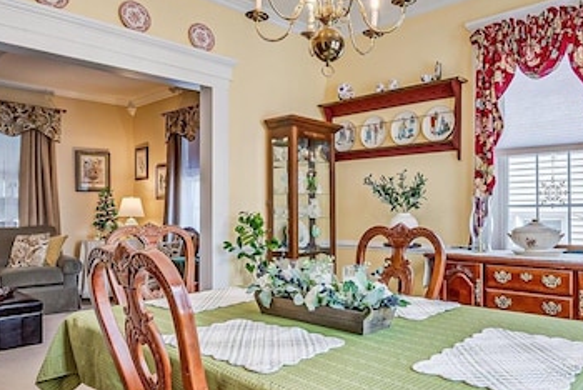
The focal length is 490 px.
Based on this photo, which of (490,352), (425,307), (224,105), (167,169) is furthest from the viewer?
(167,169)

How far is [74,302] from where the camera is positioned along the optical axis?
6024 millimetres

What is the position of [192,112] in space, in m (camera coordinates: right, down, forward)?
(-1.18, -1.01, 6.23)

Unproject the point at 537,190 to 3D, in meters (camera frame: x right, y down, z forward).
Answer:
(1.71, -0.03, 3.21)

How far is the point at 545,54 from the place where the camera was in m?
3.06

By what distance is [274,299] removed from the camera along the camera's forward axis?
1.84 m

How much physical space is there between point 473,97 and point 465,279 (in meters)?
1.38

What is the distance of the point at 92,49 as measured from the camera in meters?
3.28

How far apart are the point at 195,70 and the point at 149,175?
12.3 ft

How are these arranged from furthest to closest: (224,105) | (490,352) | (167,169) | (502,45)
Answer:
(167,169), (224,105), (502,45), (490,352)

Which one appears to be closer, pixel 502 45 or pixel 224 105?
pixel 502 45

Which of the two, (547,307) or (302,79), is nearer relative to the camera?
(547,307)

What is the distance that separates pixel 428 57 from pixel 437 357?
3084mm

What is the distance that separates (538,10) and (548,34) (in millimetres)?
207

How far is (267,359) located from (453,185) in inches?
107

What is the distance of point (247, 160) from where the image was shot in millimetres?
4106

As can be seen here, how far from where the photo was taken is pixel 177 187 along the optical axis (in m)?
6.60

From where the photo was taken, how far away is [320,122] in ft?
13.8

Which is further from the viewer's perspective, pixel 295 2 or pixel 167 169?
pixel 167 169

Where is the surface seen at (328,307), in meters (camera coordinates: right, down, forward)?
(0.13, 0.38, 1.63)

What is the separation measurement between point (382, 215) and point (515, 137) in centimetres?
128

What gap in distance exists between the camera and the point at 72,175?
7065 millimetres

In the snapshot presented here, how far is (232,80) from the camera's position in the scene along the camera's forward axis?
3996 millimetres
